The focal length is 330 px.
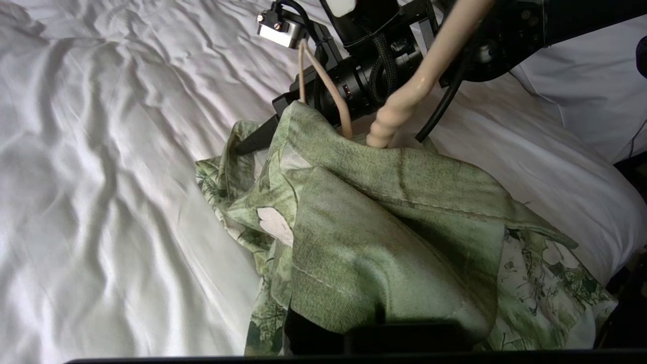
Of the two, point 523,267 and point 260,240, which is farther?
point 523,267

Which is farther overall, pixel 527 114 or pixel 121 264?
pixel 527 114

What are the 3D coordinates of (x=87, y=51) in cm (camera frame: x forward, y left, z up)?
(41.9, 30.8, 17.6)

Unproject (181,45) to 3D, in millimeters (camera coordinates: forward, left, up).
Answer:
(465, 206, 203)

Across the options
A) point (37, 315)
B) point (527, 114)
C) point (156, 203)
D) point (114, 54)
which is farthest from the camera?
point (527, 114)

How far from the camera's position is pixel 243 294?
0.315 m

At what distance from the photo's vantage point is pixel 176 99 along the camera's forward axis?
414 mm

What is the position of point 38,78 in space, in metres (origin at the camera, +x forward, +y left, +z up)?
(0.378, 0.337, 0.127)

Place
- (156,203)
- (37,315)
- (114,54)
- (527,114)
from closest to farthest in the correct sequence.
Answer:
(37,315) → (156,203) → (114,54) → (527,114)

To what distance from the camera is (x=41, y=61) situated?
392 mm

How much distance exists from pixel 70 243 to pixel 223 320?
16.0 centimetres

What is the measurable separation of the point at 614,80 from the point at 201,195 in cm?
118.6

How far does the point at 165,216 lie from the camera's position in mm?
337

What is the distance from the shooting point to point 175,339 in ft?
0.925

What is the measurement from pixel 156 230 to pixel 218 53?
28.2 cm

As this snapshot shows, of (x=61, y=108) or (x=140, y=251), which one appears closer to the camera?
(x=140, y=251)

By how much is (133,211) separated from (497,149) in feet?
1.635

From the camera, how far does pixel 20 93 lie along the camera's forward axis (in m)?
0.363

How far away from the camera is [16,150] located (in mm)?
331

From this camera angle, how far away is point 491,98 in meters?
0.563

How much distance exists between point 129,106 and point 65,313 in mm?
237

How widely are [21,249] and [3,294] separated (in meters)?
0.039

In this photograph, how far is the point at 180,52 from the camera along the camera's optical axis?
459 millimetres
